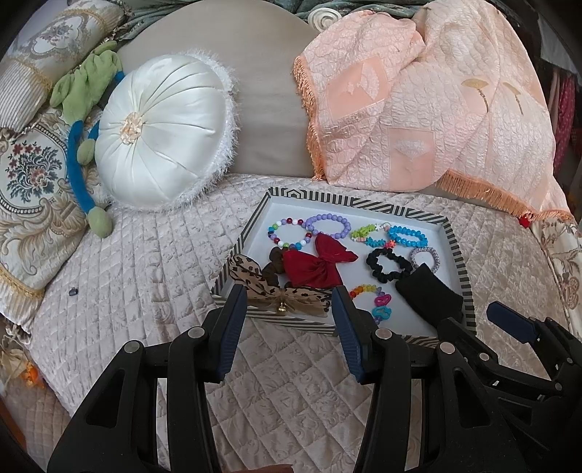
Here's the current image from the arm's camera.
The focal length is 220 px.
Measured point to point, the surface at column 95, row 264 and the surface at column 240, row 257 are 0.340 m apart.
From the surface at column 290, row 314 to the surface at column 278, row 172 it is 0.378 m.
The camera's distance to the surface at column 314, row 178 comes out to 0.499 m.
Measured from the camera, the surface at column 278, row 172 is 0.538 m away.
Comparing the surface at column 95, row 264 and the surface at column 240, row 257, the smaller distance from the camera belongs to the surface at column 240, row 257.
Measured from the camera, the surface at column 290, row 314 is 0.258 m away.
